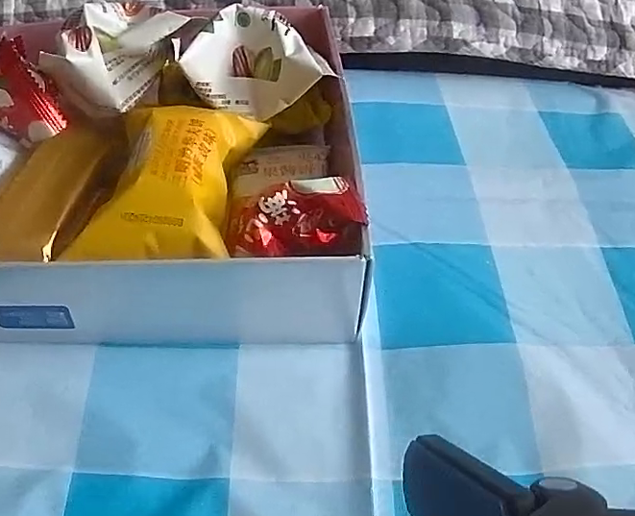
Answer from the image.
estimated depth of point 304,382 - 0.263 metres
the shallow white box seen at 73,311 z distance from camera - 0.254 metres
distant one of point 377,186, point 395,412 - point 377,186
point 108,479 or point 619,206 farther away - point 619,206
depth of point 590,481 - 0.234 metres
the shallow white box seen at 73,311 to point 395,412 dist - 0.124 metres
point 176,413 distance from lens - 0.250 metres
